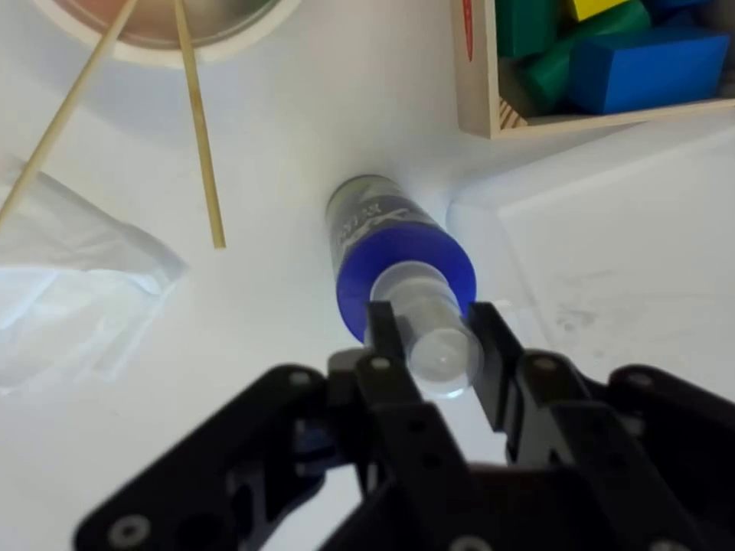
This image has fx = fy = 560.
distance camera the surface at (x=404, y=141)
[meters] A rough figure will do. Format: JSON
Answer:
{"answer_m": 0.32}
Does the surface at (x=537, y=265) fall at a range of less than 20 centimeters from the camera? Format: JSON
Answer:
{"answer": false}
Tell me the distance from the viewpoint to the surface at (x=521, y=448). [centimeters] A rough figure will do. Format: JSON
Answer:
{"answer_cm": 13}
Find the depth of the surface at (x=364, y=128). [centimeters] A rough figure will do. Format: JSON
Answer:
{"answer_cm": 32}
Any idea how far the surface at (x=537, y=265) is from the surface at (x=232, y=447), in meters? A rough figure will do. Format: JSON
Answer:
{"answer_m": 0.28}
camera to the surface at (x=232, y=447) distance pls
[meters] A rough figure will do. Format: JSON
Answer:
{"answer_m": 0.10}
